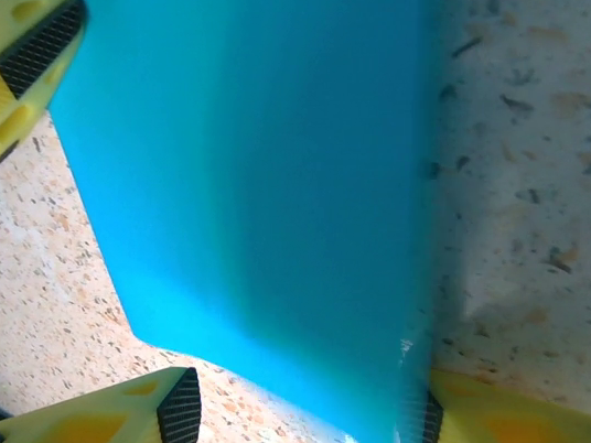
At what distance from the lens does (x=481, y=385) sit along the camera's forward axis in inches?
3.06

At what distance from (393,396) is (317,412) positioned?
0.086ft

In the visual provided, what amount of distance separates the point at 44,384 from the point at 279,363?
16.3 cm

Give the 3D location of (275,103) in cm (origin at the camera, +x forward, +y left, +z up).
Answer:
(7.6, 0.4, 2.1)

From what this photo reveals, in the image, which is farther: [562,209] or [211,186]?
[211,186]

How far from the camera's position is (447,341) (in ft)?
0.27

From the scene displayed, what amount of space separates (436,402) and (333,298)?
2.9 cm

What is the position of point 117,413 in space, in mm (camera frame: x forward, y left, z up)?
(69, 29, -31)

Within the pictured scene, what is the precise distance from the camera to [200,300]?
11.4cm

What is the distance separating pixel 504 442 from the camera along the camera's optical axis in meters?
0.07

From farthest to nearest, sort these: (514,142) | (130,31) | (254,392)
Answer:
(254,392), (130,31), (514,142)

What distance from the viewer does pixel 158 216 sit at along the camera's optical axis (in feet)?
0.35

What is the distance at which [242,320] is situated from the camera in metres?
0.11

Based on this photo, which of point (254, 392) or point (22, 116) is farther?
point (254, 392)

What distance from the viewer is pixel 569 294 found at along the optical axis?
0.221 feet

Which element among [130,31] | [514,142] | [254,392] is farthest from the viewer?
[254,392]

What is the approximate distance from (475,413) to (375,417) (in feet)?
0.13

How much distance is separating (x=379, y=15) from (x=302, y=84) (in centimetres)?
1.6

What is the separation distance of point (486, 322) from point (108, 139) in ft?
0.29

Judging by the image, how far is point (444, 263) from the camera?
7.5cm

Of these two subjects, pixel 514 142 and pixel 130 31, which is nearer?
pixel 514 142

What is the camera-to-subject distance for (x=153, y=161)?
9.7cm

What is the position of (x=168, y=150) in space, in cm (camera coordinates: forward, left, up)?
(9.4, 2.8, 1.5)
